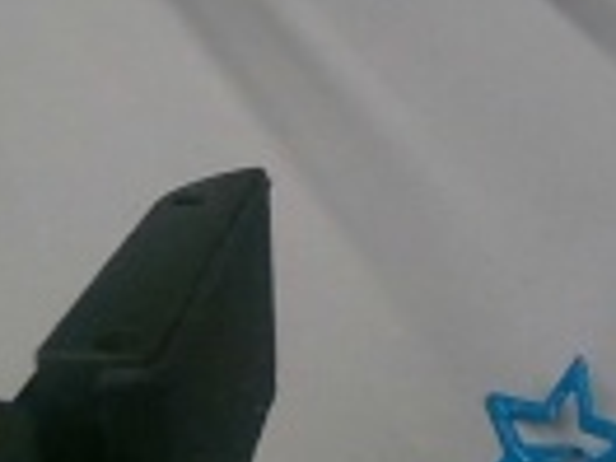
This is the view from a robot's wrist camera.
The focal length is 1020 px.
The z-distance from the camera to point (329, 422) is 18.5 cm.
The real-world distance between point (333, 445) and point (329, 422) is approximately 0.4 cm.
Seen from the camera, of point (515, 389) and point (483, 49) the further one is point (483, 49).
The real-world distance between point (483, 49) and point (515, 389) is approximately 8.2 cm.
